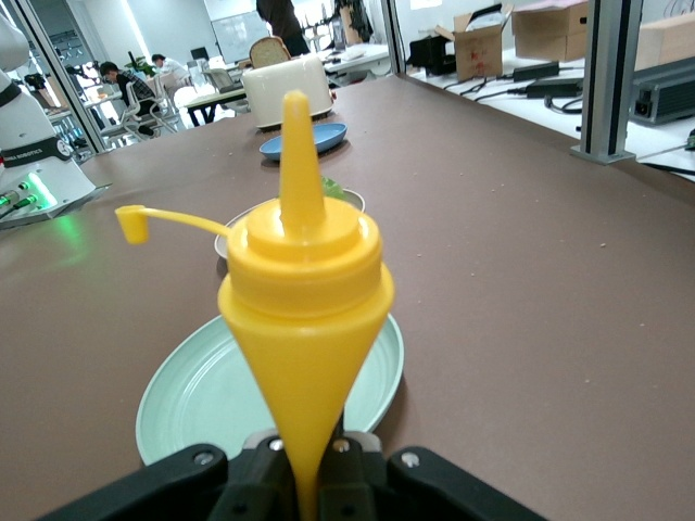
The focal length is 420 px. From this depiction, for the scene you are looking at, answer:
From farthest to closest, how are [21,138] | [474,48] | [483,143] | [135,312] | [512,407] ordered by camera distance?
[474,48] > [21,138] > [483,143] > [135,312] > [512,407]

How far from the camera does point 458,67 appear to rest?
4.133ft

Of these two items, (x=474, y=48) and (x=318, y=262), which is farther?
(x=474, y=48)

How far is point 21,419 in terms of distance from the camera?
362 millimetres

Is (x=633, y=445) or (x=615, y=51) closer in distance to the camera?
(x=633, y=445)

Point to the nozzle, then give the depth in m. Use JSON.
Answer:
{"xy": [298, 153], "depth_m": 0.089}

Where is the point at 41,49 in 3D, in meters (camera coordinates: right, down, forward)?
(-1.031, -0.712, 1.393)

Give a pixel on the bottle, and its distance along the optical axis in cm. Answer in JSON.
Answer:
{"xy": [305, 326], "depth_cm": 9.2}

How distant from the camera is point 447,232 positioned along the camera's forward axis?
47.7 cm

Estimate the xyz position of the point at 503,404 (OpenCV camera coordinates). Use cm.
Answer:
(9.8, 9.1, 26.9)

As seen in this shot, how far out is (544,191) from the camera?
512 mm

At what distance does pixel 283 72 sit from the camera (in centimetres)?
113.5

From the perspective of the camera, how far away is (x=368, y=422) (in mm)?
262

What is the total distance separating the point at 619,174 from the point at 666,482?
1.331ft

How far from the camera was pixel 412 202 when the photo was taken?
1.870ft

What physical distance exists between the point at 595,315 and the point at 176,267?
48.1 centimetres

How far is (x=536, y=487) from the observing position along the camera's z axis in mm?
221

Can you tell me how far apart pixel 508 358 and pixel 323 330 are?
0.807 ft

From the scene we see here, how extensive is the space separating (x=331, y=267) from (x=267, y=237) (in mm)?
16
